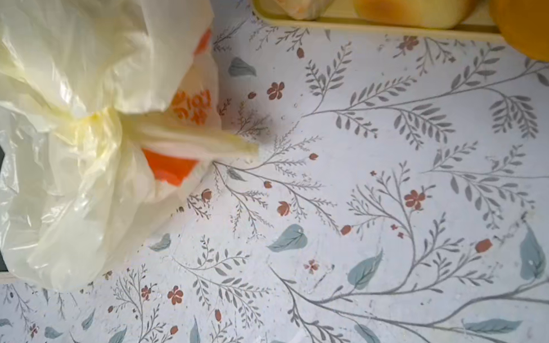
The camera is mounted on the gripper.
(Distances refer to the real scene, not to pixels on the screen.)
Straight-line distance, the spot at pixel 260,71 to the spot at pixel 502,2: 18 cm.
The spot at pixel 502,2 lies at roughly 26 cm from the camera.
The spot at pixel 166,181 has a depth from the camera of 25 cm.
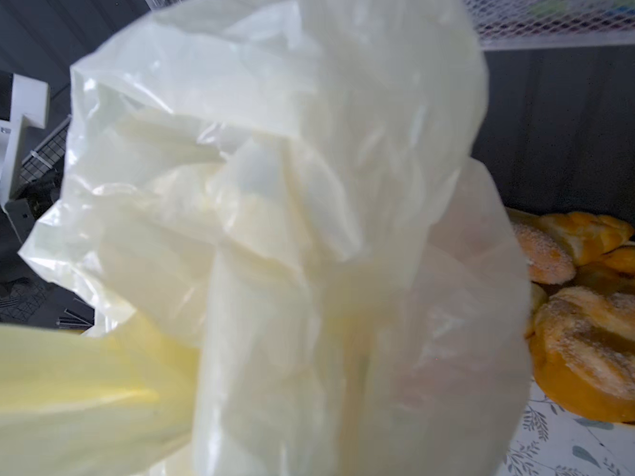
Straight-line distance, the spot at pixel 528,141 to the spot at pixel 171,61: 53 cm.
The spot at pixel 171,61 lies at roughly 6 cm from the camera.
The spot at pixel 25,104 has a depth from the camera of 19 cm.
